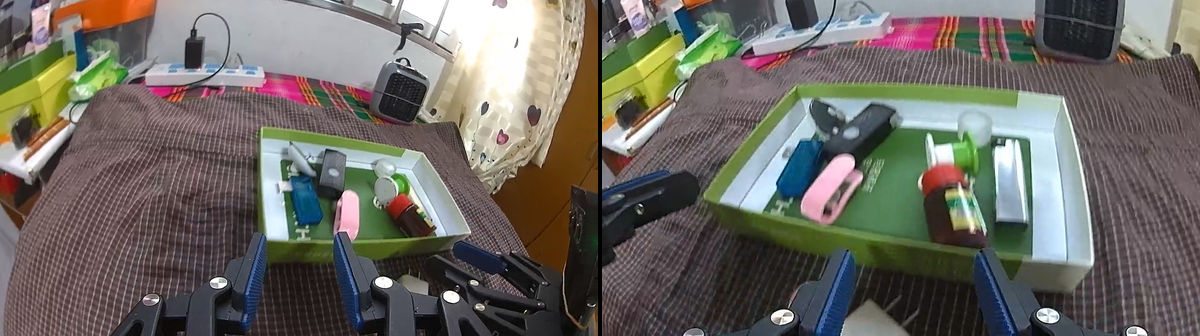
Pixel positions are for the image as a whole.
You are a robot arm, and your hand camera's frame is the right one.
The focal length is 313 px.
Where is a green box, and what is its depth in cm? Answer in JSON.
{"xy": [863, 244], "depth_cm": 15.5}
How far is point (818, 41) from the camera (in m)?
0.471
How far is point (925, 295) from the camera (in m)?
0.165
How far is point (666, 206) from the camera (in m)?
0.115
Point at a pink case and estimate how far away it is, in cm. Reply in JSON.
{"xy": [833, 193], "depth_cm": 19.0}
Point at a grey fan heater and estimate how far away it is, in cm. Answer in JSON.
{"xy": [1079, 13], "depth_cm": 30.3}
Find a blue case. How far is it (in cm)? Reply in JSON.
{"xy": [801, 165], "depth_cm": 22.1}
